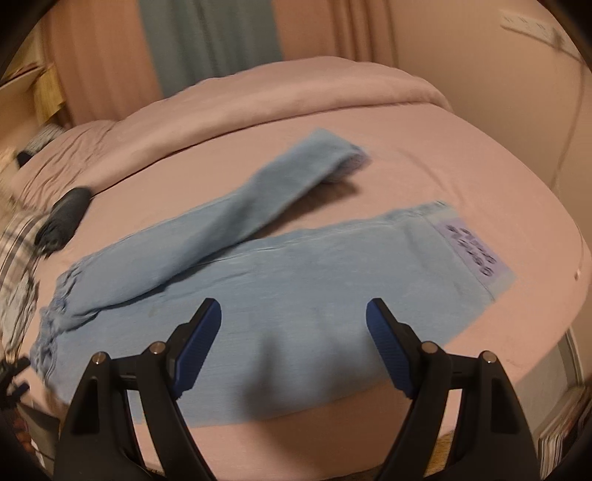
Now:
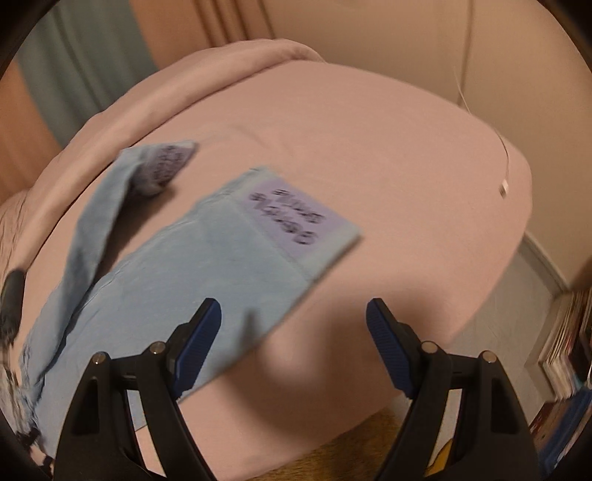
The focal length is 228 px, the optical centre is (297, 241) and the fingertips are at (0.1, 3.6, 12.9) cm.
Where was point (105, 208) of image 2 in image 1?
[300, 174]
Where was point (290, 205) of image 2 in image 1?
[474, 244]
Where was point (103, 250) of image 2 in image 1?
[277, 213]
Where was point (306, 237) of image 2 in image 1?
[486, 271]
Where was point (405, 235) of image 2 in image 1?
[534, 287]
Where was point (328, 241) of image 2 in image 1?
[500, 278]
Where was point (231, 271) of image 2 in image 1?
[437, 280]
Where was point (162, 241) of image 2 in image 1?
[360, 231]
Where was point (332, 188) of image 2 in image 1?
[495, 241]
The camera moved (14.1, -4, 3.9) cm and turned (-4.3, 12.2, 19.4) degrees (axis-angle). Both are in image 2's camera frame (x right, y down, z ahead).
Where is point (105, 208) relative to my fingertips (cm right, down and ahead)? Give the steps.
Same point in image 1: (300, 174)
Lens distortion: too large to triangulate
Depth ≈ 18.1 cm
Right of the camera ≈ -21.1 cm
Down from the camera ≈ -3.6 cm
Offset = (right, down, depth) - fingertips = (-21.1, -3.6, 18.1) - (0.1, 3.6, 12.9) = (-21.2, -7.2, 5.2) cm
Is that point where the fingertips would close? no
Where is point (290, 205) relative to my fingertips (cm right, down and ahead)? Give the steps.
Same point in image 1: (474, 244)
Lens distortion: too large to triangulate
Depth ≈ 18.5 cm
Right of the camera = (x - centre x) * depth / focal length = (290 - 297) * 18.5 / 228 = -0.6 cm
Down from the camera = (y - centre y) * depth / focal length = (205 - 241) * 18.5 / 228 = -2.9 cm
Offset = (right, down, depth) - fingertips = (-0.6, -2.9, 18.5) - (0.1, 3.6, 12.9) = (-0.7, -6.5, 5.6) cm
Is that point where the fingertips would close? no
